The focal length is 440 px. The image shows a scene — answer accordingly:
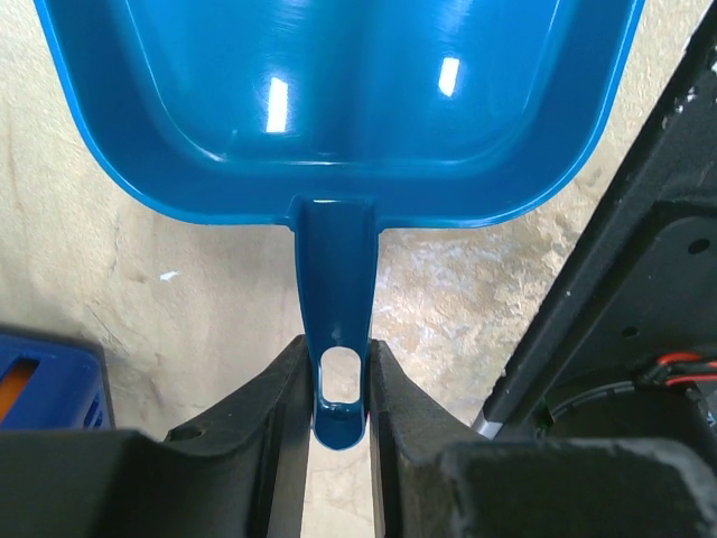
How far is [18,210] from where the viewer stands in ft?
0.480

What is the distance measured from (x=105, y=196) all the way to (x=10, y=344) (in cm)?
8.4

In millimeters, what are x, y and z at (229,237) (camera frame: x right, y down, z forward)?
(-48, -12, 152)

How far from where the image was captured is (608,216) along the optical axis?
0.141 meters

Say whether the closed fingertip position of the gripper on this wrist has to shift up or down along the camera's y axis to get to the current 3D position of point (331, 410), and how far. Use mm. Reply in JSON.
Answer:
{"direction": "down", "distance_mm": 19}

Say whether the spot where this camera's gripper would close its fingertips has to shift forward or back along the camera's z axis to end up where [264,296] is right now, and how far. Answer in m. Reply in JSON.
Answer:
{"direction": "forward", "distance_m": 0.022}

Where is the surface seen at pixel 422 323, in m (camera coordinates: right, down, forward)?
(0.023, 0.021, 0.178)

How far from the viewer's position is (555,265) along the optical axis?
15.7 cm

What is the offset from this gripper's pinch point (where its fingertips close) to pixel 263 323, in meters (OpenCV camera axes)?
(-0.034, -0.003, 0.032)

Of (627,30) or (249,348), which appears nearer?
(627,30)

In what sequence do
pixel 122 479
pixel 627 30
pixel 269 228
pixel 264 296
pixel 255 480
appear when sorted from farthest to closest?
pixel 264 296
pixel 269 228
pixel 627 30
pixel 255 480
pixel 122 479

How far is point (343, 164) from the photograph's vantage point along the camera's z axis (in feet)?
0.407

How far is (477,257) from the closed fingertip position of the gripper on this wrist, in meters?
0.057

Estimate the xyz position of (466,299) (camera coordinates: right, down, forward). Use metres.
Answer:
(0.039, 0.011, 0.169)

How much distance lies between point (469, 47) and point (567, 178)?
0.041 meters

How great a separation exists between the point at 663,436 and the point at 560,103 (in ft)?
0.409

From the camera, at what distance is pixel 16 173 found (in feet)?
0.449

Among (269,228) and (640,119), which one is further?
(269,228)

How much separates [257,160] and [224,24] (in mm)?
34

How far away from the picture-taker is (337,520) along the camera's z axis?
31.4 centimetres

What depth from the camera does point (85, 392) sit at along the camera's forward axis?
6.94 inches

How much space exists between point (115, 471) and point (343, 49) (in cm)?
10.6

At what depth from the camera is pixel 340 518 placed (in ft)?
1.020

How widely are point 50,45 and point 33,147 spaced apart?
0.058 metres

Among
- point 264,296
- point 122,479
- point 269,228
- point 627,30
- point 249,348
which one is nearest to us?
point 122,479

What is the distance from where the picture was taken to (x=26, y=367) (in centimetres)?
17.1

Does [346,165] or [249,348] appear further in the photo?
[249,348]
